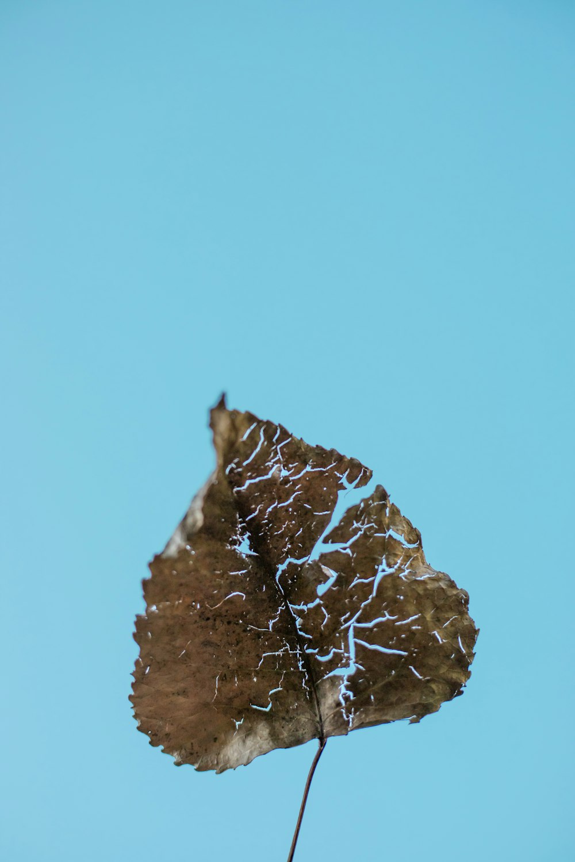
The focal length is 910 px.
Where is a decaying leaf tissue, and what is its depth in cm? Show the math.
Position in the image: (291, 606)
Edge pixels: (170, 753), (384, 492)
Size in pixels = sqrt((384 - 170)^2 + (753 - 492)^2) = 338 px
True size: about 7.2 cm
Distance from the camera = focal length * true size / size in pixels = 910 * 7.2 / 338 = 19.4 cm
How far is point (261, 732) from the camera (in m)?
0.196
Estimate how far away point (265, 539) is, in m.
0.190
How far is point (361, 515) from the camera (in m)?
0.198
